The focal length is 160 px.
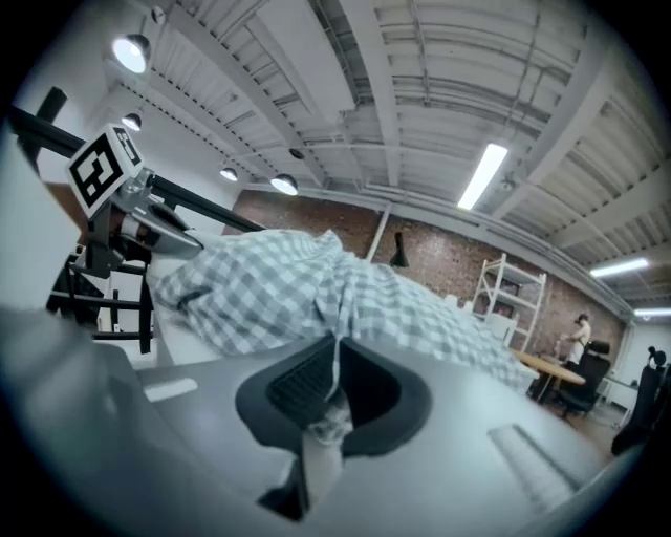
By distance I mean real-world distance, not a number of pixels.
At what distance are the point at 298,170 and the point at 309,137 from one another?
55.35 inches

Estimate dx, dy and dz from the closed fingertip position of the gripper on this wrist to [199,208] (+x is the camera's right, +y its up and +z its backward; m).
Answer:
(-0.655, 0.303, -0.482)

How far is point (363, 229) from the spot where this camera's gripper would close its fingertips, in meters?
3.304

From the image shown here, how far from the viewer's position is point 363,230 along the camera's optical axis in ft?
10.777

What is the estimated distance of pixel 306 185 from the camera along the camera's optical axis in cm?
410.8

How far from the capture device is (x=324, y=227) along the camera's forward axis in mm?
3632

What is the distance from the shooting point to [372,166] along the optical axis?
2.717 m

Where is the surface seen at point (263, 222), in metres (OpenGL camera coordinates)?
(-2.265, 1.140, -4.439)

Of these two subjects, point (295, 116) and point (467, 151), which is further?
point (295, 116)

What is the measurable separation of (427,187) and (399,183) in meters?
0.534

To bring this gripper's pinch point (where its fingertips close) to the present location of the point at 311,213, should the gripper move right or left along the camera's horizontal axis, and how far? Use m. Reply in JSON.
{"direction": "left", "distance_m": 0.668}

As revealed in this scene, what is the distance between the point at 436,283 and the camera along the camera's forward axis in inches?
100.96

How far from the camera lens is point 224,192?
4.556 m

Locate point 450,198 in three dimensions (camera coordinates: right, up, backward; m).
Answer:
(2.136, 1.187, -2.554)

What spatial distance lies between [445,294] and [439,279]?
0.279 metres

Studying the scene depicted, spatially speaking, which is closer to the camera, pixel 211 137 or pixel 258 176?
pixel 211 137

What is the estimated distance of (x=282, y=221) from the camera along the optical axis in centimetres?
415.3

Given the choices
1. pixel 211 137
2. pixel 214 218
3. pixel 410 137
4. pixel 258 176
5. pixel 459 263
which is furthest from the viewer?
pixel 258 176

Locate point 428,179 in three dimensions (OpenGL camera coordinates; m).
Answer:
(1.597, 1.444, -2.429)

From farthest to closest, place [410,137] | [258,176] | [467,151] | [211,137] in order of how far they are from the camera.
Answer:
[258,176], [211,137], [410,137], [467,151]

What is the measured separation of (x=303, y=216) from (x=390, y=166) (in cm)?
244.6

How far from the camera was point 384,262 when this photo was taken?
2991 millimetres

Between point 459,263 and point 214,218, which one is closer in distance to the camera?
point 214,218

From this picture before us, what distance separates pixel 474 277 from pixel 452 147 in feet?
7.117

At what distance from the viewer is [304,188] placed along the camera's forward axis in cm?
384.7

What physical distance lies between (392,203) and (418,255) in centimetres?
115.6

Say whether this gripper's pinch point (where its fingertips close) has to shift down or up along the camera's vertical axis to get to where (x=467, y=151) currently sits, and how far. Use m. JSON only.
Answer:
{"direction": "up", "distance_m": 1.508}
